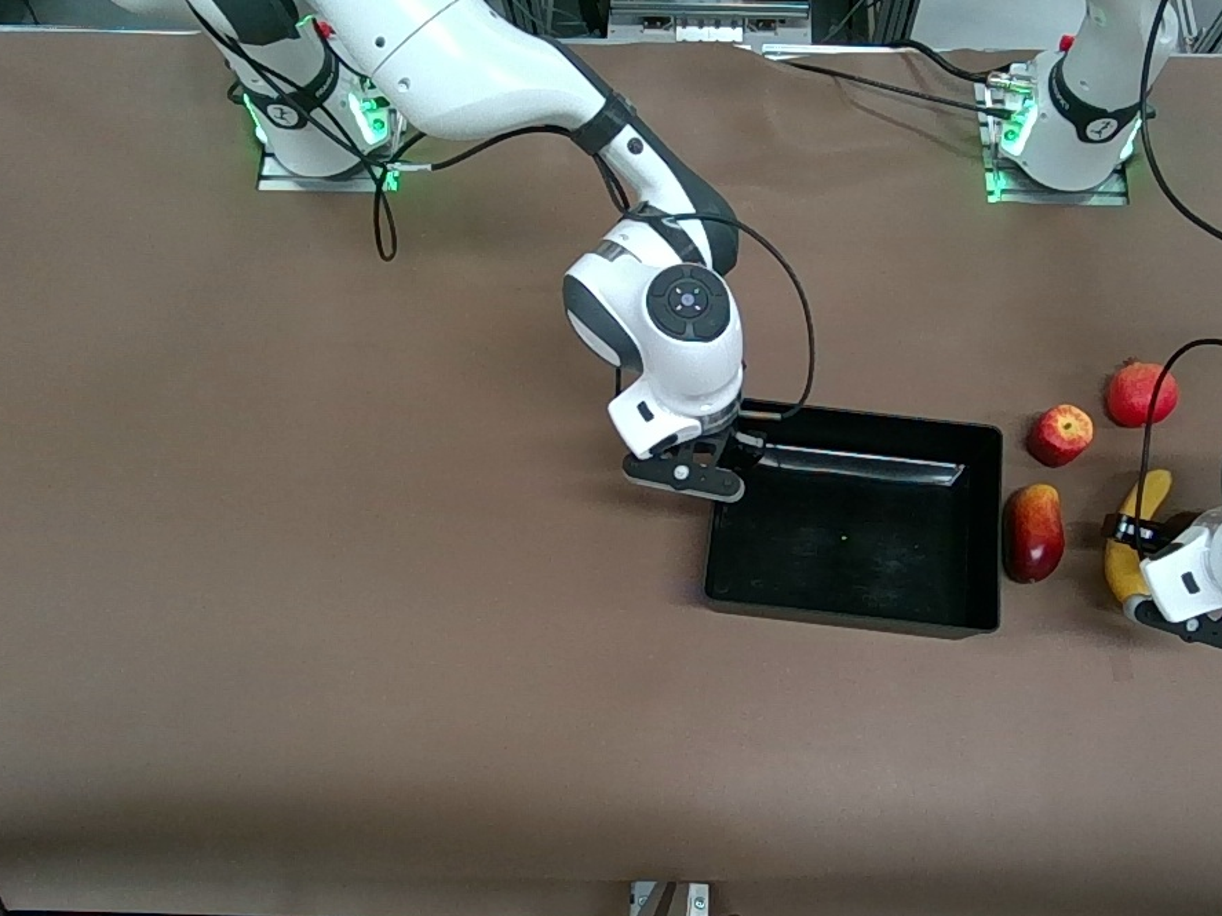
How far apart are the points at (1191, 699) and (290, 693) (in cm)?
103.7
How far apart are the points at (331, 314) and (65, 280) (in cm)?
36.7
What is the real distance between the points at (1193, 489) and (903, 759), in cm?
50.3
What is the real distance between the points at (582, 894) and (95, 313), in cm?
98.3
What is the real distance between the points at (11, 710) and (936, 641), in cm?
106.7
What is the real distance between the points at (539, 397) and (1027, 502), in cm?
61.4
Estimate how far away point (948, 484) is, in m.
1.115
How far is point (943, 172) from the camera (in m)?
1.263
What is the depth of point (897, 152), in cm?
127.0
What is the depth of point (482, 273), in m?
1.212
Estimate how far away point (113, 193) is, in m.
1.261
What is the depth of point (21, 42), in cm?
133.8
